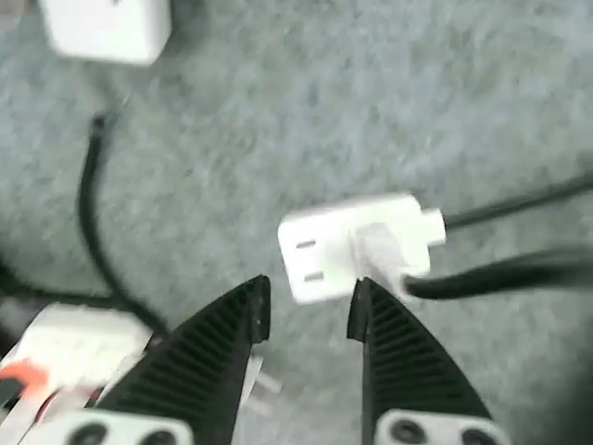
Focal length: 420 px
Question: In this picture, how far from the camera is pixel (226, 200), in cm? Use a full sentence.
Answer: In this image, the depth of pixel (226, 200) is roughly 16.1 centimeters.

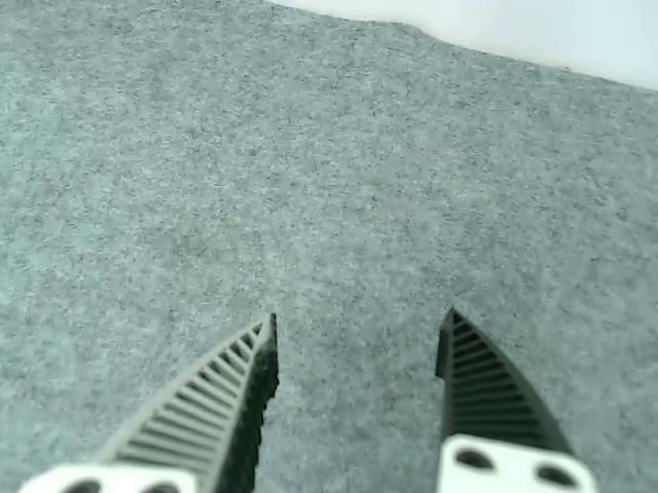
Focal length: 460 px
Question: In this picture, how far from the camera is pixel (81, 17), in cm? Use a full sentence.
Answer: In this image, the depth of pixel (81, 17) is roughly 30.4 centimeters.

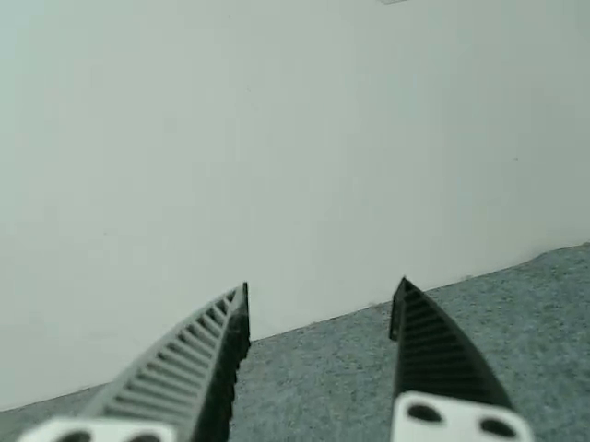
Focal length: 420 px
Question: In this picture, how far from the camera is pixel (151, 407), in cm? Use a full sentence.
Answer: In this image, the depth of pixel (151, 407) is roughly 8.0 centimeters.

